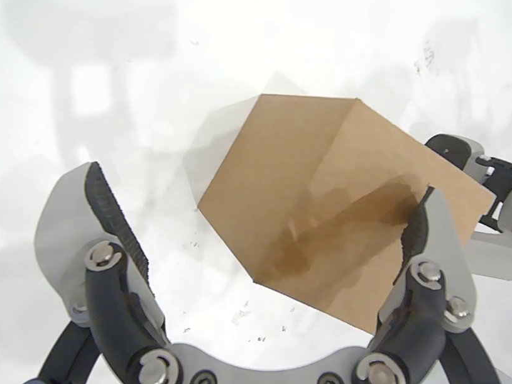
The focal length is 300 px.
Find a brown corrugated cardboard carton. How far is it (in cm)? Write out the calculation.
Location: (312, 197)
Endpoints: (278, 290), (394, 125)
Size in pixels = sqrt((394 - 278)**2 + (290 - 125)**2) = 202 px
Physical size ~ 8.0 cm
Depth = focal length * physical size / size in pixels = 300 * 8.0 / 202 = 11.9 cm
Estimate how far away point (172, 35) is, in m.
0.15
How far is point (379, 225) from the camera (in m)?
0.12
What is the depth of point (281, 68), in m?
0.18
